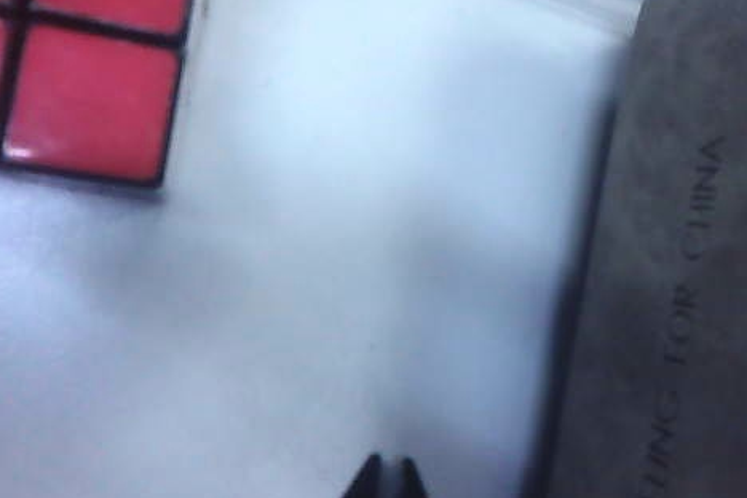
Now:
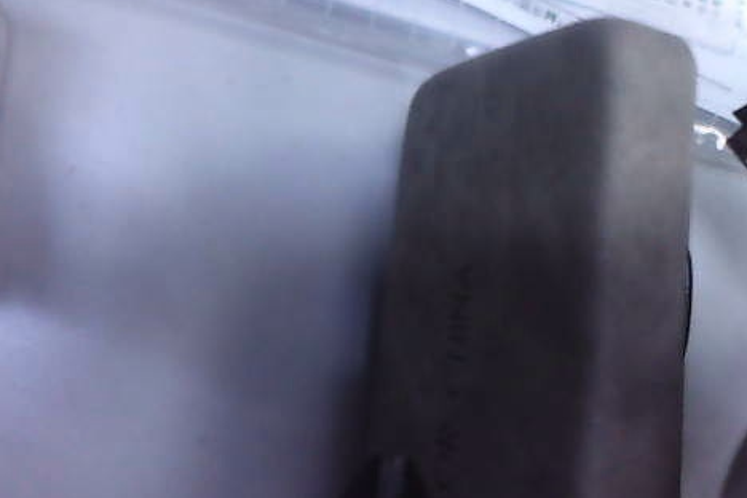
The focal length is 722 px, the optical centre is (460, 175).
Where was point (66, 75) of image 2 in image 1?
out of view
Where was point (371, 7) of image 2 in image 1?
out of view
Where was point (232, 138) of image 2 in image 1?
[409, 64]
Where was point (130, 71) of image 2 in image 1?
out of view
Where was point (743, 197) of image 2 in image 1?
out of view
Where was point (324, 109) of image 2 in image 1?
[493, 43]
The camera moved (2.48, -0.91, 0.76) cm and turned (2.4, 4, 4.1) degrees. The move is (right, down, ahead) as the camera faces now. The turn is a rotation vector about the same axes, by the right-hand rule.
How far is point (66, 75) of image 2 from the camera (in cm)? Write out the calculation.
Match in image 1: out of view, so can't triangulate
Estimated depth ≈ 14.6 cm
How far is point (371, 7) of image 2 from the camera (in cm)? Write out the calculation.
Match in image 1: out of view, so can't triangulate
Estimated depth ≈ 16.8 cm
